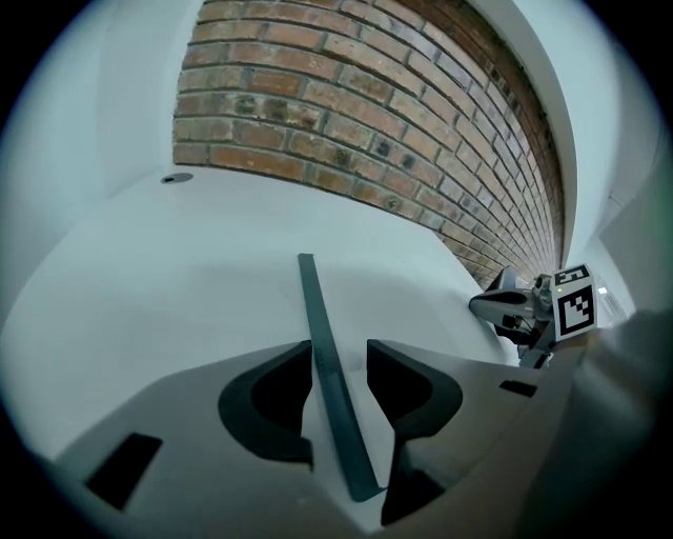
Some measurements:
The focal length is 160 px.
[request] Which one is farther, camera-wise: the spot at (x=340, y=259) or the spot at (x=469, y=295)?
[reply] The spot at (x=469, y=295).
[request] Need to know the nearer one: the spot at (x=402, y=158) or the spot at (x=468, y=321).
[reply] The spot at (x=468, y=321).
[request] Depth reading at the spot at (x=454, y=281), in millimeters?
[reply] 283 mm.
